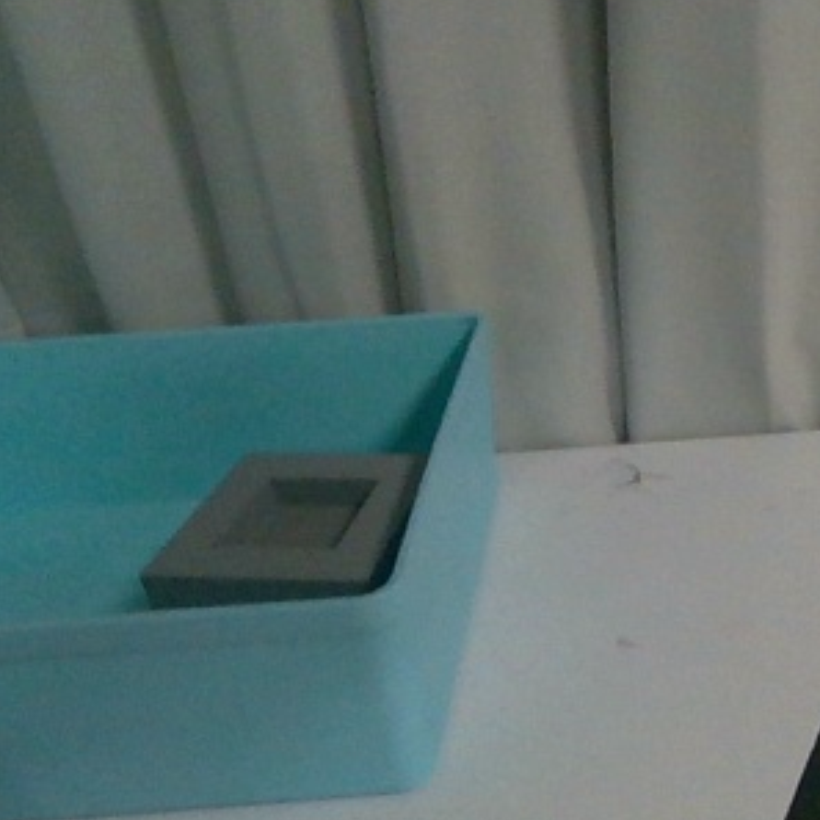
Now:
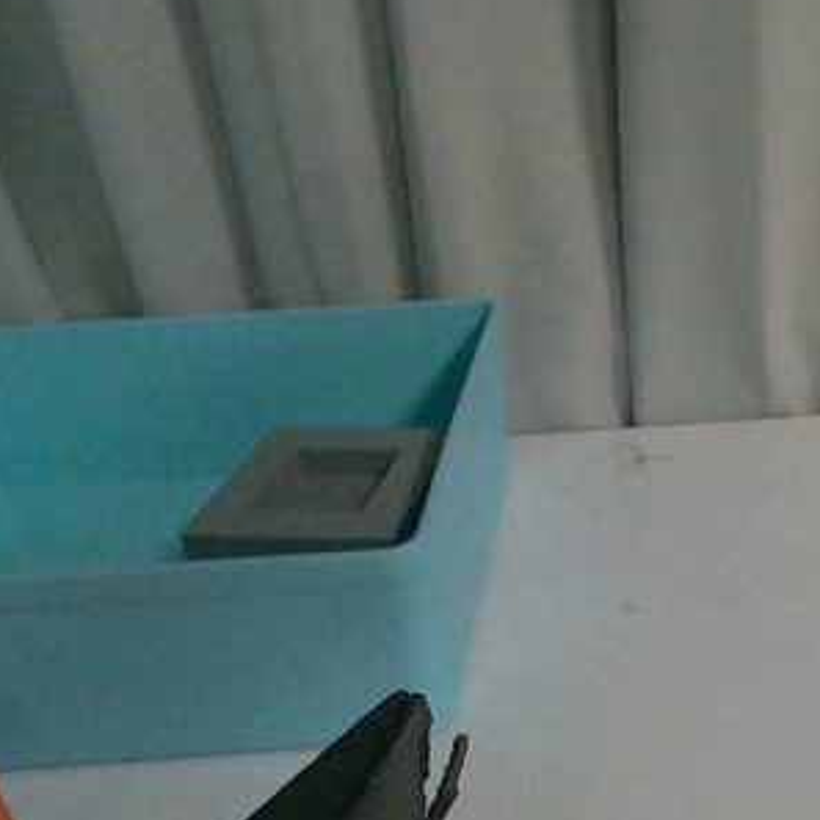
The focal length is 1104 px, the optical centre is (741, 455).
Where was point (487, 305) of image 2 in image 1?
[472, 319]
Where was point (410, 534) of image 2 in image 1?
[385, 577]
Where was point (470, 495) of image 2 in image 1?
[454, 526]
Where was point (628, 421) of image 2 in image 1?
[623, 436]
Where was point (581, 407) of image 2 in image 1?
[573, 421]
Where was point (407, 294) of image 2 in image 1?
[387, 303]
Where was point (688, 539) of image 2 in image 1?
[686, 566]
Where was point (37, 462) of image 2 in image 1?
[0, 484]
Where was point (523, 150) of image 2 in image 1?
[509, 155]
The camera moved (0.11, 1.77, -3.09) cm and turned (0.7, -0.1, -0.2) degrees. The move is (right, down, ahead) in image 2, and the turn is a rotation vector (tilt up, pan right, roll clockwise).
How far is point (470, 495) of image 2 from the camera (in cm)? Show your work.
Same point in image 1: (454, 526)
Lens distortion: small
With the camera's turn undone = (454, 526) rotated by (-0.7, 0.1, 0.2) degrees = (456, 539)
Parallax in y = 539 - 495 = 44 px
Pixels from centre = 539 - 455 = 84 px
Depth = (focal length · move down - pixels from centre · move ahead) / parallax = (1104 · 1.77 - 84 · (-3.09)) / 44 = (1954.08 - (-259.56)) / 44 = 2213.64 / 44 = 50.3 cm
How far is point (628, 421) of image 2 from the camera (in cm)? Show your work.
Same point in image 1: (623, 436)
Lens distortion: small
With the camera's turn undone = (623, 436) rotated by (-0.7, 0.1, 0.2) degrees = (625, 449)
Parallax in y = 449 - 421 = 28 px
Pixels from centre = 449 - 455 = -6 px
Depth = (focal length · move down - pixels from centre · move ahead) / parallax = (1104 · 1.77 - (-6) · (-3.09)) / 28 = (1954.08 - 18.54) / 28 = 1935.54 / 28 = 69.1 cm
